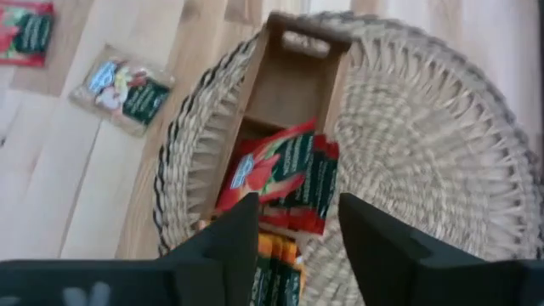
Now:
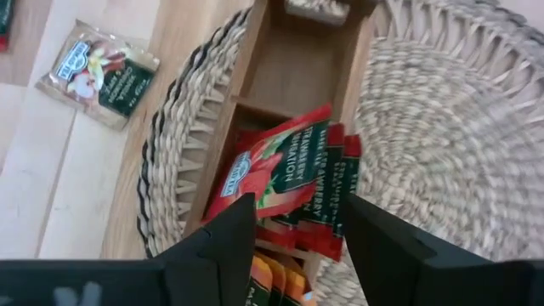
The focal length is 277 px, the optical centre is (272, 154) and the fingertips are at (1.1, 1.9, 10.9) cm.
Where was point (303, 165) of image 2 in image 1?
[296, 164]
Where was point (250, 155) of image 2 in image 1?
[253, 156]
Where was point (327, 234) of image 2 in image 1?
[313, 216]
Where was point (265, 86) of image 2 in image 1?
[264, 103]
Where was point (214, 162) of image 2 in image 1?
[225, 162]
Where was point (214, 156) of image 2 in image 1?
[225, 157]
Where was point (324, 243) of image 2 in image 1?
[310, 223]
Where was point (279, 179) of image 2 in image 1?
[277, 174]
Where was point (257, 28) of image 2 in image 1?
[261, 57]
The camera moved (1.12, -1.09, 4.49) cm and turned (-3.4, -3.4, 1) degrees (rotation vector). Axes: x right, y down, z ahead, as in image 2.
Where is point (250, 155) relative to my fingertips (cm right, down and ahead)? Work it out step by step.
In image 1: (253, 156)
Lens distortion: small
Without the rotation = (253, 156) rotated by (3.4, 3.4, -1) degrees = (269, 140)
Shift in x = 269 − 250 = 19 px
Pixels from centre = 269 − 272 = -3 px
Depth = (focal length × move right − pixels from centre × move ahead) ÷ shift = (277 × 1.12 − (-3) × 4.49) ÷ 19 = (310.24 − (-13.47)) ÷ 19 = 323.71 ÷ 19 = 17.0 cm
Right of the camera = (x − centre x) × depth ÷ focal length = (250 − 272) × 17.0 ÷ 277 = -1.4 cm
Down from the camera = (y − centre y) × depth ÷ focal length = (155 − 154) × 17.0 ÷ 277 = 0.1 cm
Offset = (right, down, depth) − fingertips = (-1.4, 0.1, 17.0) − (1.1, 1.9, 10.9) = (-2.5, -1.8, 6.1) cm
Would the fingertips close on that exact spot? no
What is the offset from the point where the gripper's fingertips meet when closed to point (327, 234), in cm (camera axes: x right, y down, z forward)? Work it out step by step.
In image 1: (313, 216)
Lens distortion: small
Without the rotation = (313, 216) rotated by (3.4, 3.4, -1) degrees = (330, 199)
Shift in y = 199 − 234 = -35 px
Pixels from centre = 199 − 154 = 45 px
Depth = (focal length × move down − pixels from centre × move ahead) ÷ shift = (277 × (-1.09) − 45 × 4.49) ÷ (-35) = (-301.93 − 202.05) ÷ (-35) = -503.98 ÷ (-35) = 14.4 cm
Right of the camera = (x − centre x) × depth ÷ focal length = (327 − 272) × 14.4 ÷ 277 = 2.9 cm
Down from the camera = (y − centre y) × depth ÷ focal length = (234 − 154) × 14.4 ÷ 277 = 4.2 cm
Offset = (right, down, depth) − fingertips = (2.9, 4.2, 14.4) − (1.1, 1.9, 10.9) = (1.8, 2.3, 3.5) cm
Would the fingertips close on that exact spot? no
